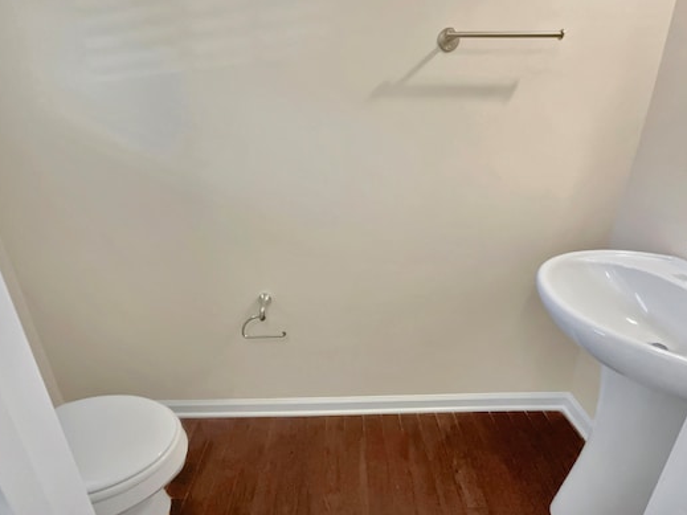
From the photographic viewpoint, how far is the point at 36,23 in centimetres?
110

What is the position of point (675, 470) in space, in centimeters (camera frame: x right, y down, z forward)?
(41, 26, 47)

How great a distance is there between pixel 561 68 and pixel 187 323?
5.40 ft

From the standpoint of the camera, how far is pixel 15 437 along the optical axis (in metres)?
0.44

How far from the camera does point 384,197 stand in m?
1.35

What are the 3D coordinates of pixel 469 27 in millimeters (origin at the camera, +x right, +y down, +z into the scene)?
(392, -722, 1134)

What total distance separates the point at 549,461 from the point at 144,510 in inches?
57.6

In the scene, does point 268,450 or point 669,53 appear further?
point 268,450

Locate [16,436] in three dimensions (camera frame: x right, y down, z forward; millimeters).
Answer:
(-383, 208, 445)

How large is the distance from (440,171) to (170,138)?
0.94m

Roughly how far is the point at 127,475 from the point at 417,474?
999 millimetres

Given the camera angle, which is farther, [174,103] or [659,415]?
[174,103]

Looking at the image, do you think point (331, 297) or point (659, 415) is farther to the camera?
point (331, 297)

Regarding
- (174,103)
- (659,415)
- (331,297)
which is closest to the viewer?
(659,415)

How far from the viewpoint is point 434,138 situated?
1271mm

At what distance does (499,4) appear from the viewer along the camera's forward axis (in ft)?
3.65

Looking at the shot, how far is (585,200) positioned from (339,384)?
4.03ft

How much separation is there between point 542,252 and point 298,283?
3.12 ft

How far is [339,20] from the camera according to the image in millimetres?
1124

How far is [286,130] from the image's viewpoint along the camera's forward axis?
1.25 metres

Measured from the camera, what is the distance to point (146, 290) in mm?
1474

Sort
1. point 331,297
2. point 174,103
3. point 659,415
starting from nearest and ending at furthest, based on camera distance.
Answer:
point 659,415 → point 174,103 → point 331,297

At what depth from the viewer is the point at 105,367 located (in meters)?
1.61
